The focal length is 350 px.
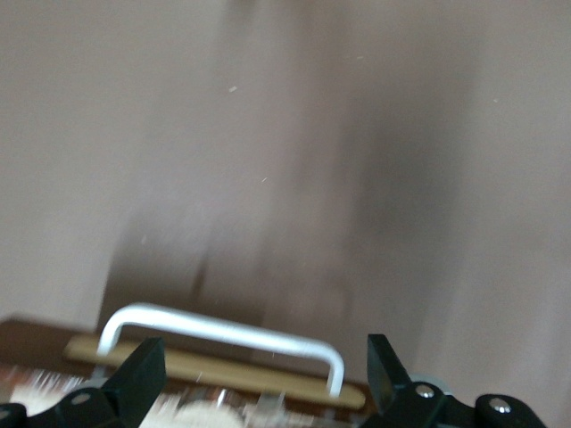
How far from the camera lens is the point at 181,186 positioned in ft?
1.217

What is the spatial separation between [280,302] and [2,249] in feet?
0.975

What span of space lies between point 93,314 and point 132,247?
0.083m

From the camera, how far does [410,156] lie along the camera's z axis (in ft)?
1.297

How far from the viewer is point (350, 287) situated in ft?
1.291

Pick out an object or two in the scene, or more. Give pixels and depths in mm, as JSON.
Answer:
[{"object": "handle", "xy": [223, 332], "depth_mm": 306}]

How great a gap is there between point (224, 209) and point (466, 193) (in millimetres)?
280

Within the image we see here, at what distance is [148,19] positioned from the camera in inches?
14.23

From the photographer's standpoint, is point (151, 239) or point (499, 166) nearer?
point (151, 239)

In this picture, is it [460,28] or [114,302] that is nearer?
[114,302]

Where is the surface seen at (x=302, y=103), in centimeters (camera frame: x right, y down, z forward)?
(1.5, -12.6, 38.1)

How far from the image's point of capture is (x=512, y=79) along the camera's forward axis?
1.327 ft

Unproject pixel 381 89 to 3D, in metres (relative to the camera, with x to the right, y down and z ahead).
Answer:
(0.105, -0.145, 0.389)

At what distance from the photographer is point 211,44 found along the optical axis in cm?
36.9

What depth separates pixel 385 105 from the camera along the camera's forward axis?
0.390 m

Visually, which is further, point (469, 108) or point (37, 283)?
point (469, 108)

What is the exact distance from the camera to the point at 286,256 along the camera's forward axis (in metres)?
0.385

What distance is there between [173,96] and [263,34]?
0.390 feet
